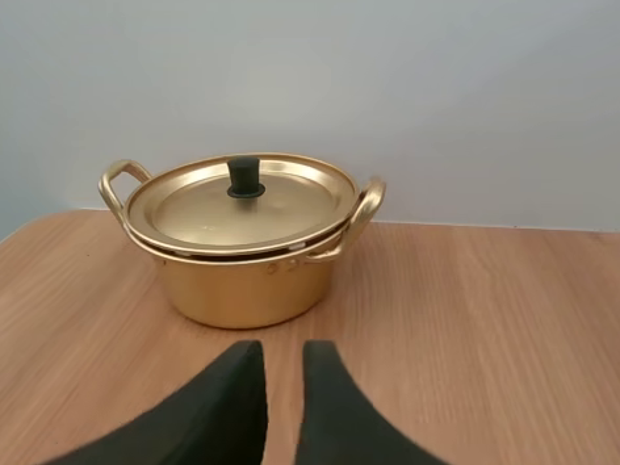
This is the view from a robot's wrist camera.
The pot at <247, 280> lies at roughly 334 millimetres from the camera.
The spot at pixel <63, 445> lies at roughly 283 millimetres from the camera.
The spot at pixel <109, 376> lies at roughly 329 millimetres from the camera.
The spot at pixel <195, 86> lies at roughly 459 millimetres from the camera.
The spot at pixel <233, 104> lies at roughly 463 millimetres from the camera.
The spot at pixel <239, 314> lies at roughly 351 millimetres from the camera.
